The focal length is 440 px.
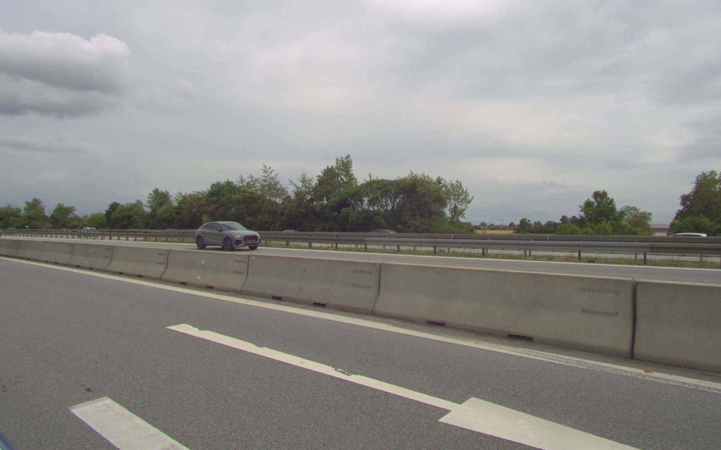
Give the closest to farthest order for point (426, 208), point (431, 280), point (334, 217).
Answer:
point (431, 280) < point (426, 208) < point (334, 217)

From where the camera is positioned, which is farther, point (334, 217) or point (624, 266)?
point (334, 217)

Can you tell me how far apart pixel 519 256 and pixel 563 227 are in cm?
6245

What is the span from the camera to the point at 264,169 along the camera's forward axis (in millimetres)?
77567

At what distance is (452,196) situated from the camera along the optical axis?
58.0 metres

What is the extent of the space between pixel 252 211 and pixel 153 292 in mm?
67570

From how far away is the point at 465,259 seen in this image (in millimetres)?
18031

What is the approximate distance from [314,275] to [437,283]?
2.50m

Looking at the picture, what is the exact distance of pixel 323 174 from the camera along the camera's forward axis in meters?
63.5

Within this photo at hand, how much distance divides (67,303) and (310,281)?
4.63 meters

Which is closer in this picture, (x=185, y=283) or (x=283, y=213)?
(x=185, y=283)

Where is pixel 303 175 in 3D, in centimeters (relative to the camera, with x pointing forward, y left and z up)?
(7450, 979, 821)

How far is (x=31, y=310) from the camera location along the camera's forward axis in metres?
7.57

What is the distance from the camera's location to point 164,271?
11.5 metres

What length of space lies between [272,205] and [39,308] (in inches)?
2571

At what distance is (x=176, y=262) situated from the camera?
442 inches

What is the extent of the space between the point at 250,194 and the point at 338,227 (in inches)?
1077

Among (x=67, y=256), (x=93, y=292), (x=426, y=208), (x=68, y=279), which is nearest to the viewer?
(x=93, y=292)

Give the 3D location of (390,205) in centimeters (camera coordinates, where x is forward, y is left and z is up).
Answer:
(5761, -386, 254)

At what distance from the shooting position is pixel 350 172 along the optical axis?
215 ft

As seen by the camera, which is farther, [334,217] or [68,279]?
[334,217]

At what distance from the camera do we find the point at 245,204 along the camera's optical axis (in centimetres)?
7708

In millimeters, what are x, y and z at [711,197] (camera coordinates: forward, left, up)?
(55951, -42827, 3304)
